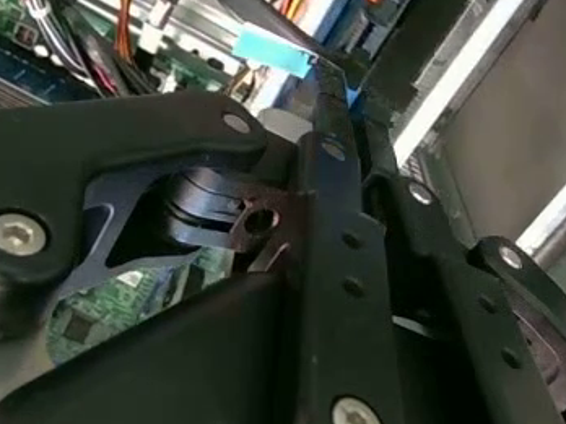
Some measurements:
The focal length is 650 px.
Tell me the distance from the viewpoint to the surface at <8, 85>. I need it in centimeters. 30.1 centimeters
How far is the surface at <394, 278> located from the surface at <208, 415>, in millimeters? 51 millimeters
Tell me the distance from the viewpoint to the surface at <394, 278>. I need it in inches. 4.3 inches
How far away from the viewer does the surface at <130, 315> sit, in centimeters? 39.2 centimeters
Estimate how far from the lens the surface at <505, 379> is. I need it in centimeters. 8.0 centimeters
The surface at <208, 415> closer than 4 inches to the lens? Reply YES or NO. YES
